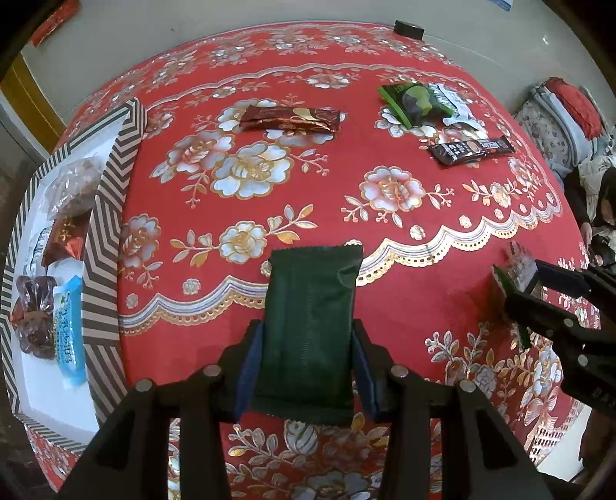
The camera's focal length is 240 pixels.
The distance between the lens and pixel x=230, y=434 is 4.2 in.
From the lens, the red floral cloth at pixel x=385, y=239 is about 5.7 in away.
The distance between the lens and pixel x=449, y=380 is 4.6 in.
From the lens, pixel x=288, y=87 is about 8.0 in away.
The distance between the lens and pixel x=211, y=202 is 6.0 in.
Between pixel x=128, y=163 and the red floral cloth at pixel x=385, y=239, the distance is 8.8 in.
Given pixel x=360, y=67 and pixel x=457, y=174, the farther one from the lens is pixel x=360, y=67.
